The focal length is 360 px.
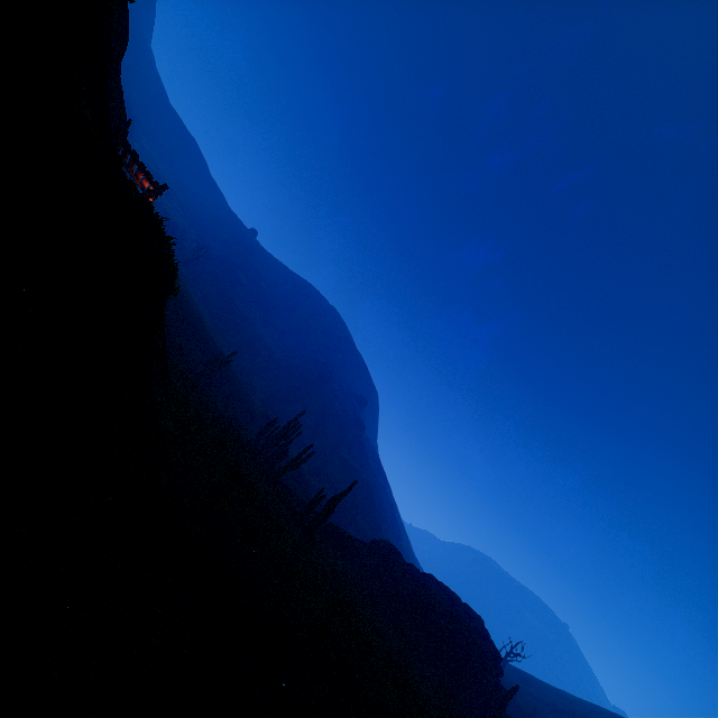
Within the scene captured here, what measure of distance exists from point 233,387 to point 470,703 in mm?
36078

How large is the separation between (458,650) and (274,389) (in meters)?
50.5

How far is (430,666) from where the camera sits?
22281 mm

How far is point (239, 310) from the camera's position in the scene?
74.2 metres

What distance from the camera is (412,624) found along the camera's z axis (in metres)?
24.0

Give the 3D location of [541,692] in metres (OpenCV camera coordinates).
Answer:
(31.74, 58.11, 62.50)

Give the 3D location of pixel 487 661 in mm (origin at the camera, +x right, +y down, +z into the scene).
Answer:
(8800, 20713, 24594)

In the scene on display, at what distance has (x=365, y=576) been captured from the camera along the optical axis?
26.8 m

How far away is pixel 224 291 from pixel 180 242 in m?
13.8

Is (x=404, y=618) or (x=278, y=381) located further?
(x=278, y=381)

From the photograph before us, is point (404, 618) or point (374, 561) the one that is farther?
point (374, 561)

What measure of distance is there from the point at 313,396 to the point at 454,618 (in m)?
51.0

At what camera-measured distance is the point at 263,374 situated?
222 ft

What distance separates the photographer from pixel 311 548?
665 inches

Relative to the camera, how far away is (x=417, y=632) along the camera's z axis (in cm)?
2388

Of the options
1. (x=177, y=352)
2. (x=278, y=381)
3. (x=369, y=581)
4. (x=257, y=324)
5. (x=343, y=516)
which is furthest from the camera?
(x=257, y=324)

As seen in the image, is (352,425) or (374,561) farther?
(352,425)

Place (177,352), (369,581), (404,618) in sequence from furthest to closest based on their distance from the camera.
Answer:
(177,352) > (369,581) > (404,618)

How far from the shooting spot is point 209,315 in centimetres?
6450

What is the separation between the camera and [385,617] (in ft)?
71.8

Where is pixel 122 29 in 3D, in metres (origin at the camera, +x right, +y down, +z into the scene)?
(-7.90, -11.02, 12.02)

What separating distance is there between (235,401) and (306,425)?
24.4m

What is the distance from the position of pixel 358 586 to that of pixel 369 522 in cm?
4171
